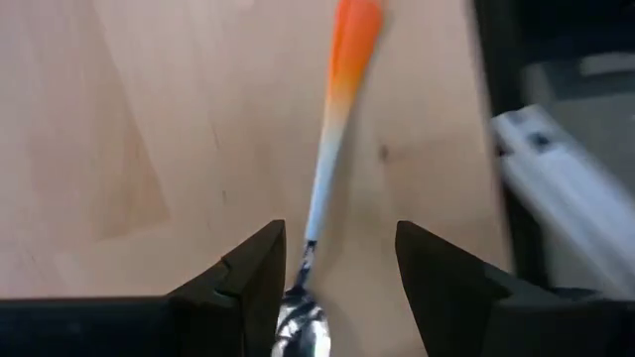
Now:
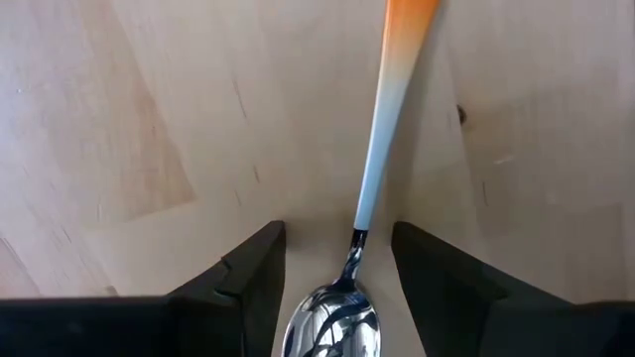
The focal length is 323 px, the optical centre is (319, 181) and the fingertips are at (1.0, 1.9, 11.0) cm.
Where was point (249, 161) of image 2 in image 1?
[218, 186]
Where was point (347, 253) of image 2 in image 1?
[299, 263]
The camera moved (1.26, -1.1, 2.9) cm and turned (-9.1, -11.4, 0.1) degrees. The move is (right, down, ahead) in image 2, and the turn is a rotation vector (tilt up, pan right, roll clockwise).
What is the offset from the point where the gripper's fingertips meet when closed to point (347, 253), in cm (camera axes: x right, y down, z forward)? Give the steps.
Same point in image 1: (299, 263)
Lens distortion: small
With the camera's turn undone = (299, 263) rotated by (9.1, 11.4, -0.1) degrees = (363, 210)
Disparity in y = 210 - 253 = -43 px
Pixels from centre = 210 - 181 = 29 px
Depth = (focal length * move down - pixels from centre * move ahead) / disparity = (323 * (-1.1) - 29 * 2.9) / (-43) = (-355.3 - 84.1) / (-43) = -439.4 / (-43) = 10.2 cm
Right of the camera = (x - centre x) * depth / focal length = (347 - 319) * 10.2 / 323 = 0.9 cm
Down from the camera = (y - centre y) * depth / focal length = (253 - 181) * 10.2 / 323 = 2.3 cm
From the fingertips = (right, down, depth) - fingertips = (0.9, 2.3, 10.2) - (1.0, 1.9, 11.0) = (-0.1, 0.4, -0.8) cm
Between the fingers? yes
